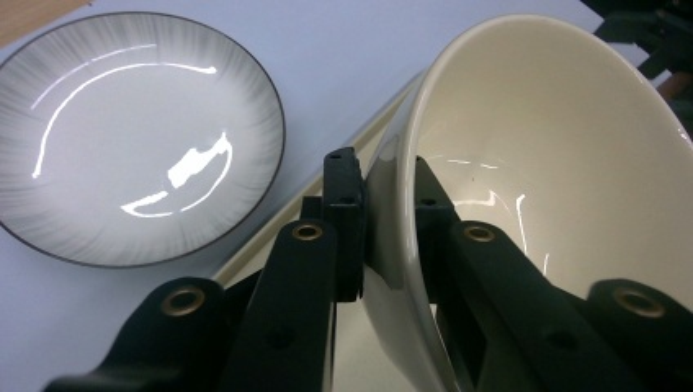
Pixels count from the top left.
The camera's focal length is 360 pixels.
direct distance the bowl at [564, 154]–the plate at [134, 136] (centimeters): 26.0
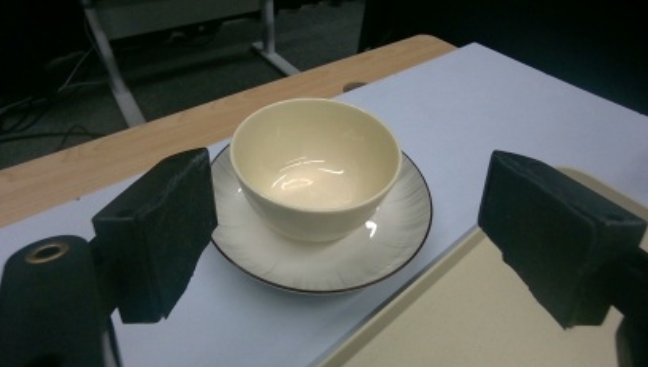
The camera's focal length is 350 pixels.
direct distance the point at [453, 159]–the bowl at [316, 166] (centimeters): 14.7
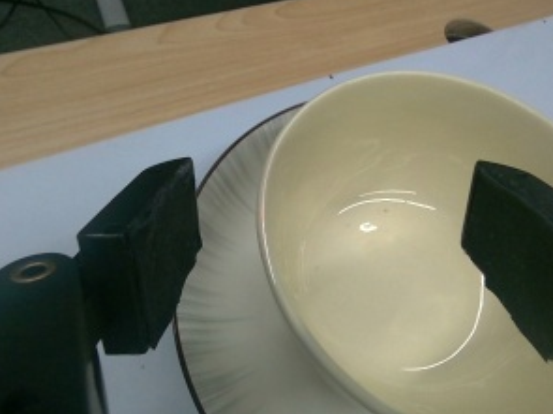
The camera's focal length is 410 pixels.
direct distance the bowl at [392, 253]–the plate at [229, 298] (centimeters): 7.7
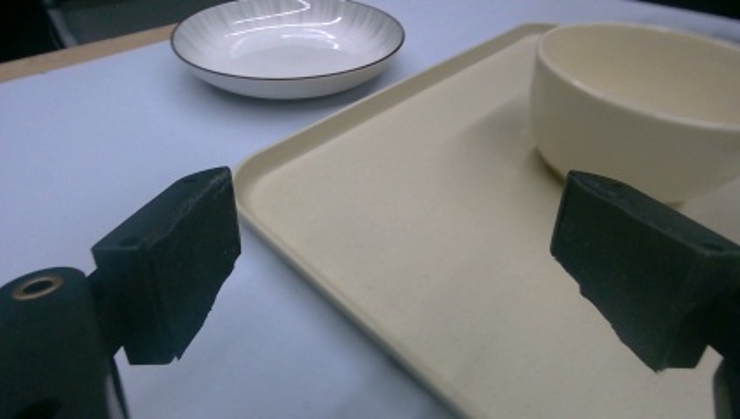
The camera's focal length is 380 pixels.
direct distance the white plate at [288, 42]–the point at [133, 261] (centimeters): 33.3
